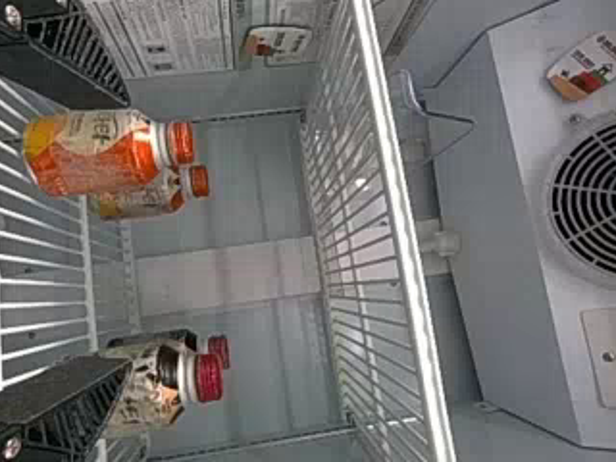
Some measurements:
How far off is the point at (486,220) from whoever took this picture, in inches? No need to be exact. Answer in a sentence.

The distance between the lens and the point at (486,220) is 21 inches.

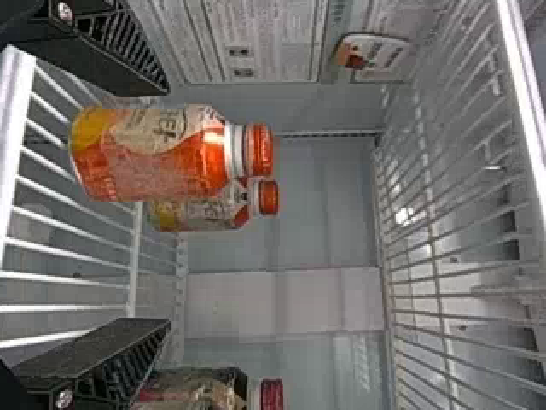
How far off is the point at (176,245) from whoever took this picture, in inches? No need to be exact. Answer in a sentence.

The distance between the lens and the point at (176,245) is 20 inches.

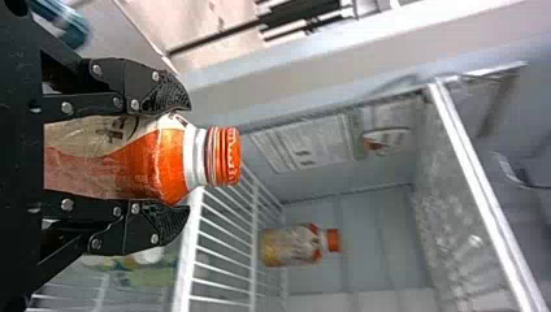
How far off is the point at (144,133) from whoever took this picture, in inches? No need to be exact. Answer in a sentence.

The distance between the lens and the point at (144,133) is 6 inches.

